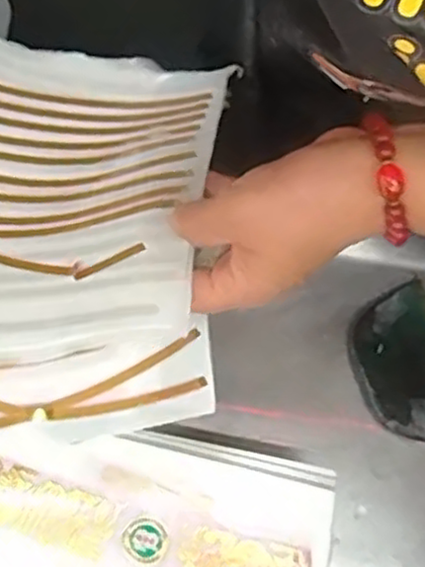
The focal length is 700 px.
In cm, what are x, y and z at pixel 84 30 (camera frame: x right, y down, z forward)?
(-21.9, -43.7, 114.3)

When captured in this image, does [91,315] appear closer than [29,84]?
Yes

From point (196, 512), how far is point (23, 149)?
22.0 centimetres

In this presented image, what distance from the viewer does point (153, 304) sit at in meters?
0.332

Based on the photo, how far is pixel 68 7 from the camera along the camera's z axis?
1.128 meters

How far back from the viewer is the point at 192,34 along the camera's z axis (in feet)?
3.788

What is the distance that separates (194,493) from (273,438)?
6.5 centimetres

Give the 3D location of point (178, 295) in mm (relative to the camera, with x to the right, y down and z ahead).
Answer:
(-17, 5, 333)

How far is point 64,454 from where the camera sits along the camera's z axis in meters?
0.349

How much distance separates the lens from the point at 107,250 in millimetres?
352

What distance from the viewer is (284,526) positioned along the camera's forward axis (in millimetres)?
357

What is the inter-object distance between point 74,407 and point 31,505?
49mm

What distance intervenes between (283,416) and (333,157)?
0.535ft

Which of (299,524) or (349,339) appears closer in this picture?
(299,524)

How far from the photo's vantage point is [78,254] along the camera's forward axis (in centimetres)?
35.3

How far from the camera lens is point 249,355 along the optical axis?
410 mm

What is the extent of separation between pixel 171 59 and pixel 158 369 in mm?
908

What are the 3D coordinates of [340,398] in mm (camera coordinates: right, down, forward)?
(68, 61, 412)

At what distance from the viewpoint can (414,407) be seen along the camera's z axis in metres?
0.408

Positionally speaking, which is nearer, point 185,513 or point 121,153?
point 185,513

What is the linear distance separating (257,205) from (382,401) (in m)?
0.153
